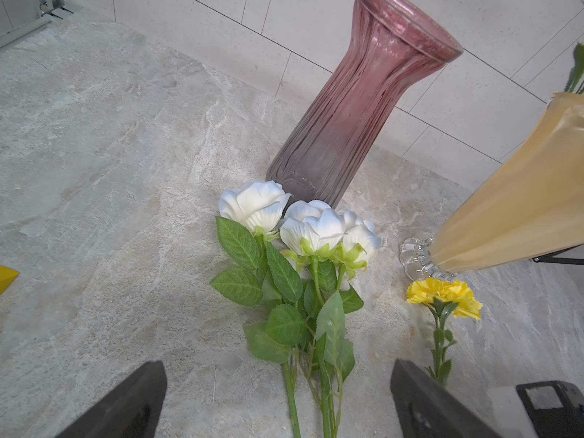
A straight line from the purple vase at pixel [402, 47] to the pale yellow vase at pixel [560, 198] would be 18.4 cm long.
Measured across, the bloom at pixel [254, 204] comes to 5.8 cm.
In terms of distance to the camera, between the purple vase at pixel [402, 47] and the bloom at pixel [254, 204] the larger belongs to the bloom.
